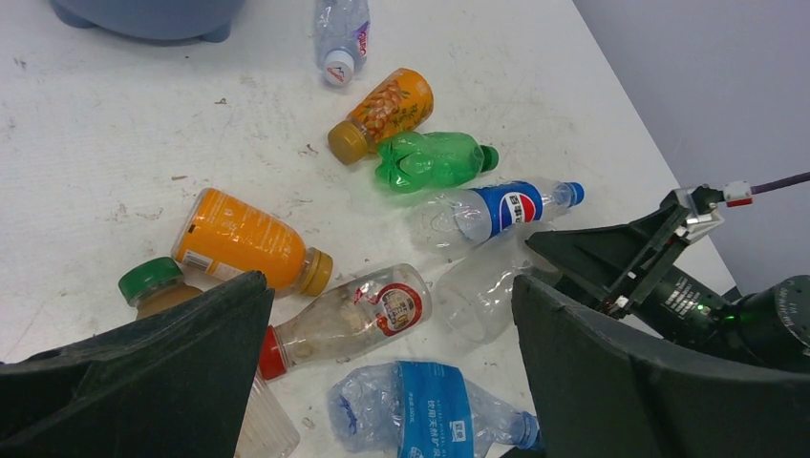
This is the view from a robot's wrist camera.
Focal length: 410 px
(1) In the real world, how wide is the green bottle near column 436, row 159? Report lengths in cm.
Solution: 6
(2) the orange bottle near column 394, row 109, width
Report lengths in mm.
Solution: 45
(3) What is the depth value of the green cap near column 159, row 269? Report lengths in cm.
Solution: 29
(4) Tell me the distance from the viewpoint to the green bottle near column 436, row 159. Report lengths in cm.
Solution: 41
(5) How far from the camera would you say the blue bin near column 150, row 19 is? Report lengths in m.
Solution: 0.36
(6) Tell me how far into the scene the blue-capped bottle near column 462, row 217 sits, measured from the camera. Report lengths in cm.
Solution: 42
